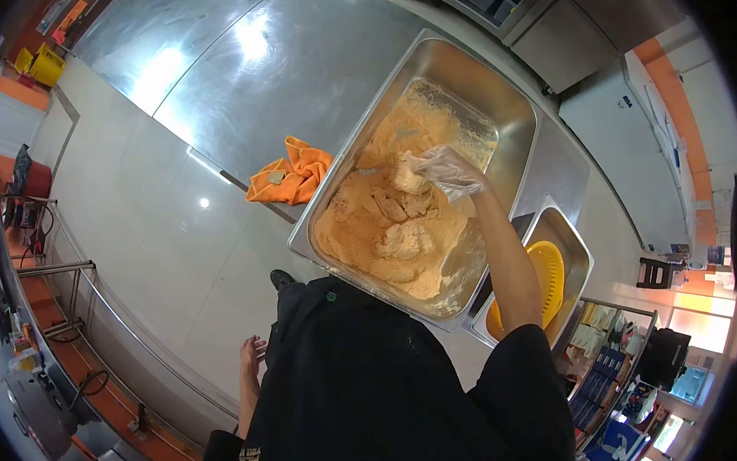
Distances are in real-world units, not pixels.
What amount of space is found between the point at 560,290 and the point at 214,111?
3.111ft

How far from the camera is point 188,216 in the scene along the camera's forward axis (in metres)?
1.203

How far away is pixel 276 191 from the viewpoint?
50.4 centimetres

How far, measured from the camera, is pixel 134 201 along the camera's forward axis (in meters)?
1.171

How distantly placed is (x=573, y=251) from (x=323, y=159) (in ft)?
2.085

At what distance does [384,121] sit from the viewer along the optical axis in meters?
0.545

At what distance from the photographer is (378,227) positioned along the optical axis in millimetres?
541

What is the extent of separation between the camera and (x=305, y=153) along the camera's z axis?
1.667ft

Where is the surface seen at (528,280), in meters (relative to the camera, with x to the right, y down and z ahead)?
(0.233, 0.072, 0.323)

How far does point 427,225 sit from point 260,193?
35.9cm

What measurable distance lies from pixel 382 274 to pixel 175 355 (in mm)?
1587

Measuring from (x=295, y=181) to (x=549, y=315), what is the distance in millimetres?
664

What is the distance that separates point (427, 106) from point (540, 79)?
1.729 metres

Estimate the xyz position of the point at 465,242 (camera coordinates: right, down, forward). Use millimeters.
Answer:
(207, 26, 529)

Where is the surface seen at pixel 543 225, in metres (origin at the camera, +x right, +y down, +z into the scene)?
(0.401, -0.012, 0.500)

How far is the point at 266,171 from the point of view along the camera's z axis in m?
0.511

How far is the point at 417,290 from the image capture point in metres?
0.539

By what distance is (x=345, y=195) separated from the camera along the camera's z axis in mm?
482
